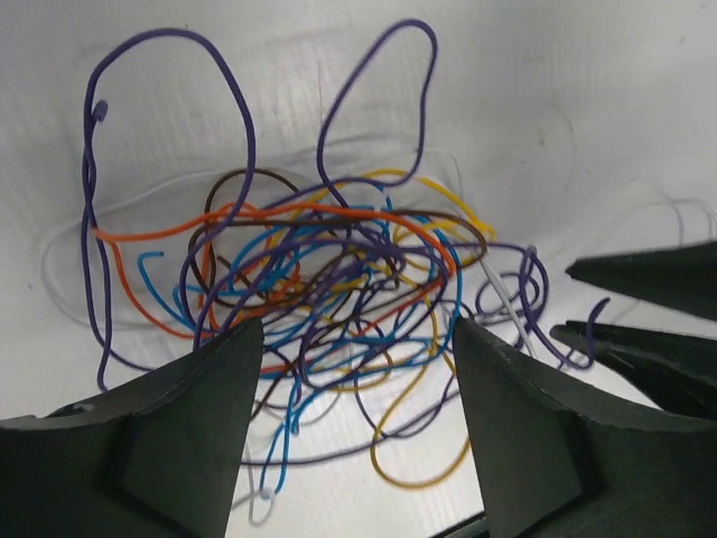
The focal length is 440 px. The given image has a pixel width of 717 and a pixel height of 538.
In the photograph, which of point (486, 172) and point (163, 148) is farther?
point (486, 172)

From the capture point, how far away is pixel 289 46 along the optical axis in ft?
0.51

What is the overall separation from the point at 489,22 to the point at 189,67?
0.12 m

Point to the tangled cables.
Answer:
[337,281]

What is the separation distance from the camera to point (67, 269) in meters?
0.16

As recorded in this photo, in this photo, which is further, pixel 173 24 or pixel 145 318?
pixel 145 318

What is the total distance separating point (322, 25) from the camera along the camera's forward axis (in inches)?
6.11

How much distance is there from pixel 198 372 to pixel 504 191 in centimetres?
16.3

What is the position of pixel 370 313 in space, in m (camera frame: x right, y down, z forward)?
(0.004, 0.017, 0.203)

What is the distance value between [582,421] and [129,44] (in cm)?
16.1

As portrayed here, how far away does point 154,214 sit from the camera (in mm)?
159

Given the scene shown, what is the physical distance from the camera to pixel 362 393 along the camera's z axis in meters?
0.22

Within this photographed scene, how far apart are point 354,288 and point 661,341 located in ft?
0.38

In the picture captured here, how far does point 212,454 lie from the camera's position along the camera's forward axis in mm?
102

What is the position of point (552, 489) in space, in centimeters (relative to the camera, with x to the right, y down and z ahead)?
(3.2, 3.6, 7.4)

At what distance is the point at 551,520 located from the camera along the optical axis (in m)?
0.07

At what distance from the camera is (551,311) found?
24.5 centimetres

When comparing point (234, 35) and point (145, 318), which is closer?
point (234, 35)
